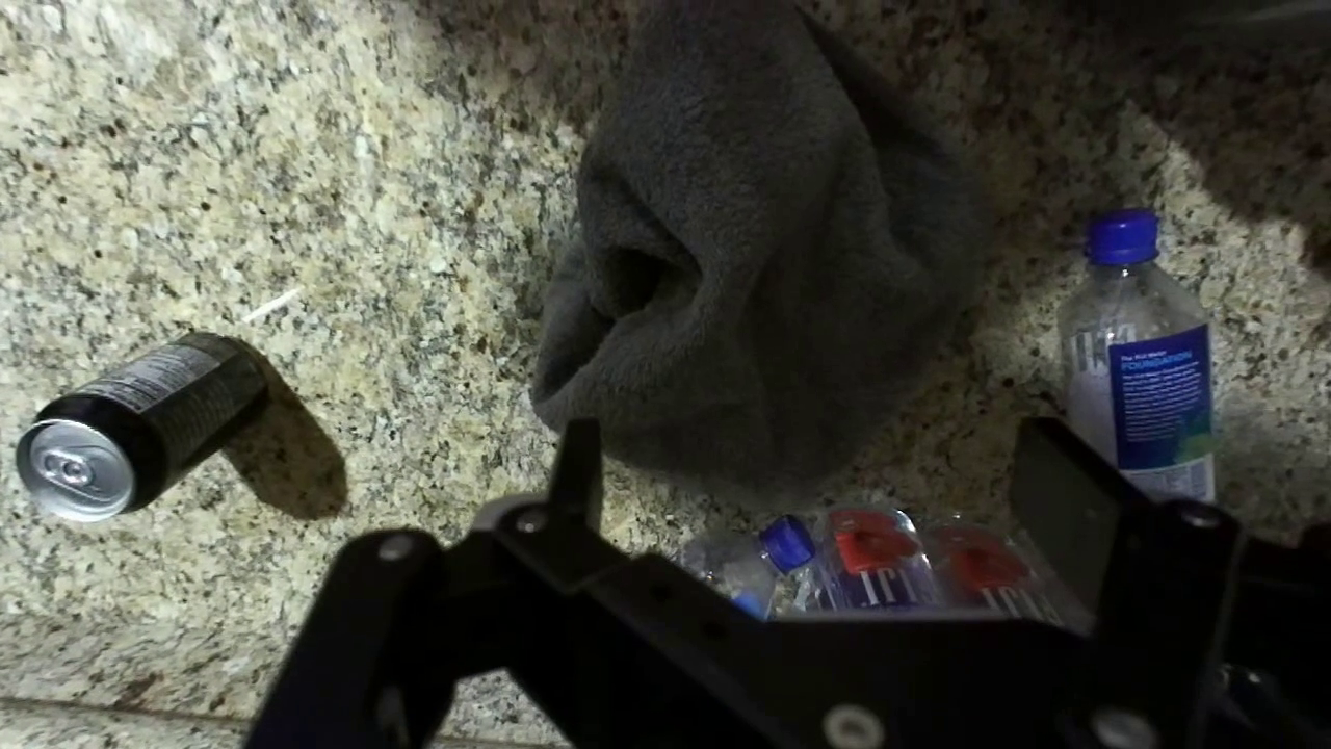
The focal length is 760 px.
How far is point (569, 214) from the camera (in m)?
0.431
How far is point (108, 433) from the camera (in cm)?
35.4
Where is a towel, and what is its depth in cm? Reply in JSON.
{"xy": [770, 239], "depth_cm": 32.5}
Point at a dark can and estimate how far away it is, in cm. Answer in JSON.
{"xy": [147, 427], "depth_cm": 36.8}
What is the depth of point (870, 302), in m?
0.378
